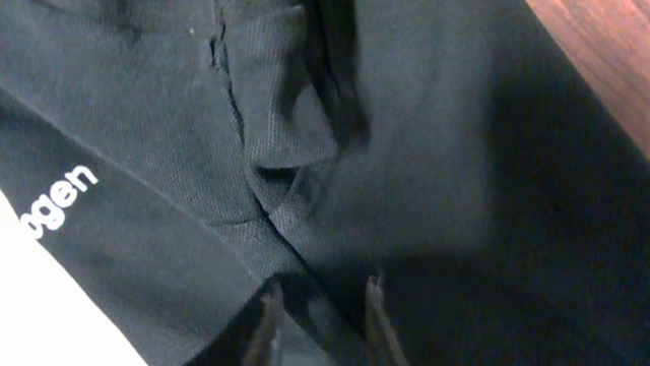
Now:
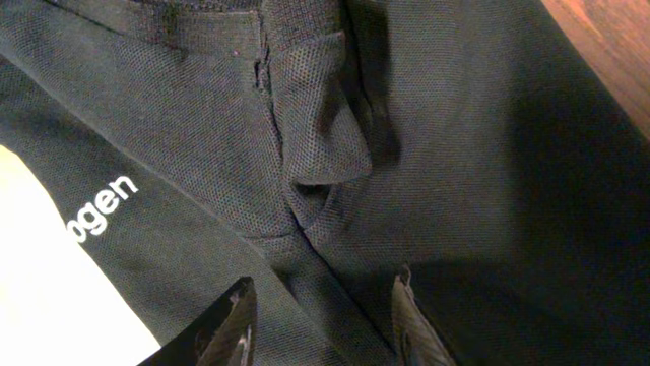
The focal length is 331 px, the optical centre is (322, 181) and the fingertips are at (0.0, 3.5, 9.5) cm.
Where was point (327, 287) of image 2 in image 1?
[299, 274]
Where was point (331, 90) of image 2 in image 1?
[291, 68]
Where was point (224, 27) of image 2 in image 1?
[179, 4]
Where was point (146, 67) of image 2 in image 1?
[96, 48]
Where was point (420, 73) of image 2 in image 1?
[389, 52]
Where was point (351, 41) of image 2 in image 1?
[316, 18]
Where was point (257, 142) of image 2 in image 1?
[217, 125]
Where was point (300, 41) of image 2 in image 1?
[255, 15]
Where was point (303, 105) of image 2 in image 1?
[261, 83]
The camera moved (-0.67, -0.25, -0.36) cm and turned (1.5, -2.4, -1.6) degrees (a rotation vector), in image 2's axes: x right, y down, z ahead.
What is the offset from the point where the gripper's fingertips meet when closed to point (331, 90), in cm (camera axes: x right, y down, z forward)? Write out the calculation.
In image 1: (291, 68)
Lens distortion: small
Without the rotation = (291, 68) rotated by (-1.5, 2.4, 1.6) degrees = (308, 77)
Parallax in x = 308 - 331 = -23 px
Pixels from centre = 308 - 322 = -14 px
Depth = (focal length * move right - pixels from centre * move ahead) / parallax = (331 * (-0.67) - (-14) * (-0.36)) / (-23) = (-221.77 - 5.04) / (-23) = -226.81 / (-23) = 9.9 cm
Right of the camera = (x - centre x) * depth / focal length = (331 - 322) * 9.9 / 331 = 0.3 cm
Down from the camera = (y - centre y) * depth / focal length = (90 - 181) * 9.9 / 331 = -2.7 cm
Offset = (right, down, depth) - fingertips = (0.3, -2.7, 9.9) - (0.0, 3.5, 9.5) = (0.3, -6.2, 0.4) cm
Between the fingers? no
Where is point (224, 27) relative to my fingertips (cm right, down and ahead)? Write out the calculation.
In image 1: (179, 4)
Lens distortion: small, but there's too little parallax to triangulate reliably
Depth by eye ~ 10.5 cm
Right of the camera = (x - centre x) * depth / focal length = (224 - 322) * 10.5 / 331 = -3.1 cm
Down from the camera = (y - centre y) * depth / focal length = (27 - 181) * 10.5 / 331 = -4.9 cm
Offset = (right, down, depth) - fingertips = (-3.1, -4.9, 10.5) - (0.0, 3.5, 9.5) = (-3.1, -8.4, 1.0) cm
Between the fingers? no
